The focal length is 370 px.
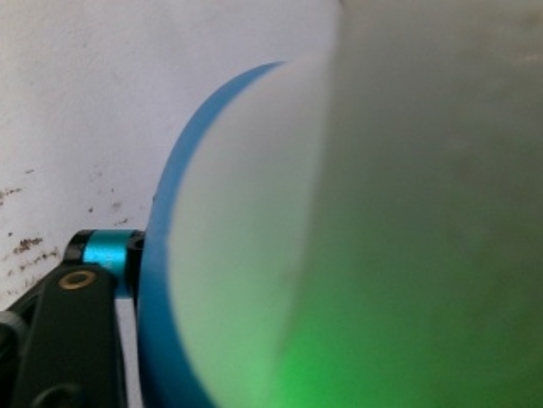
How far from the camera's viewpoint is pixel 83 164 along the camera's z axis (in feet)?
0.705

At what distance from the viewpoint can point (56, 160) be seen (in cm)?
21.4

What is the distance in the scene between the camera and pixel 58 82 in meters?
0.224

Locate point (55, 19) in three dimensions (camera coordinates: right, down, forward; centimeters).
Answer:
(-14.1, -12.0, 23.3)

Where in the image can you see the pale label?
(406, 213)

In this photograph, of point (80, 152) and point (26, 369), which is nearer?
point (26, 369)

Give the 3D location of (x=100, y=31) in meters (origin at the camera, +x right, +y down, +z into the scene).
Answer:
(-0.111, -0.112, 0.233)

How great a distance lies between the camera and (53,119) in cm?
21.9

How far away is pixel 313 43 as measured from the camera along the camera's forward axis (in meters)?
0.243

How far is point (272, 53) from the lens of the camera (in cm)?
23.9

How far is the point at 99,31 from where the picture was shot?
9.19 inches

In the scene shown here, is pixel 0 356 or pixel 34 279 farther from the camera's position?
pixel 34 279

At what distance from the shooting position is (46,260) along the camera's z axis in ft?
0.662

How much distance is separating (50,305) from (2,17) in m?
0.253

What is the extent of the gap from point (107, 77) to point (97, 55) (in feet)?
0.057

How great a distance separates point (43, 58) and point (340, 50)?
0.190 metres

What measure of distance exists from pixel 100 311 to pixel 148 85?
19.1 cm

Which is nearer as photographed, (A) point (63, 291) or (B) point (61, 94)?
(A) point (63, 291)
